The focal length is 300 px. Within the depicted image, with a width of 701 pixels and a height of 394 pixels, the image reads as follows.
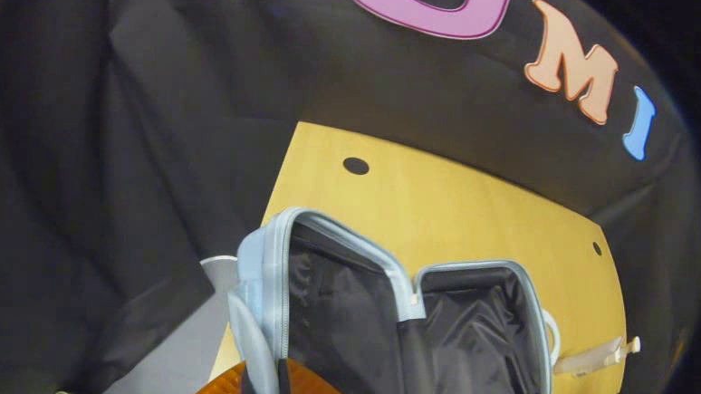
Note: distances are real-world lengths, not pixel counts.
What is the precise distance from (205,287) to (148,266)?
0.27 m

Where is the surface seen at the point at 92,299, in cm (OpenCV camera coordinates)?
(-60.1, 25.5, 44.0)

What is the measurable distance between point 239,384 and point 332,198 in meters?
0.44

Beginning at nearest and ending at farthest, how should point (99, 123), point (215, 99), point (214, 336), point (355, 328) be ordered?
1. point (355, 328)
2. point (99, 123)
3. point (215, 99)
4. point (214, 336)

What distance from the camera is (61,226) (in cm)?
34.3

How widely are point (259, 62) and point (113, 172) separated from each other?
422 millimetres

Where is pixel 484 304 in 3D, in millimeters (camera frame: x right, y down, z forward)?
(236, 183, 418)

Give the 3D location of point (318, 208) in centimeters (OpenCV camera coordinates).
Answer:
(-5.4, 2.3, 49.2)

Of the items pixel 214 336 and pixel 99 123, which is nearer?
pixel 99 123

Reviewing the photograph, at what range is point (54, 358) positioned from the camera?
0.29m

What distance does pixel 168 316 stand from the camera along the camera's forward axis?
717mm

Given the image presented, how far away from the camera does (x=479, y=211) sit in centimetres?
61.8

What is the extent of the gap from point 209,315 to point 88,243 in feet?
1.83

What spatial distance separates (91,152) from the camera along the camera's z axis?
0.41 m

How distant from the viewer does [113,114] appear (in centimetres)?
45.1

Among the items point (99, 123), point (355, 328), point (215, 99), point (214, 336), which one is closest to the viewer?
point (355, 328)

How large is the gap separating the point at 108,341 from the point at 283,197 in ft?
2.32

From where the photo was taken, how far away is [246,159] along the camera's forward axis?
2.376 feet

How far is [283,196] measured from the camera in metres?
0.49

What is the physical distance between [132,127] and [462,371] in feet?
2.73

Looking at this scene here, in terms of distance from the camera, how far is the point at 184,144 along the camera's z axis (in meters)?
0.63

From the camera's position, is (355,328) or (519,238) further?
(519,238)
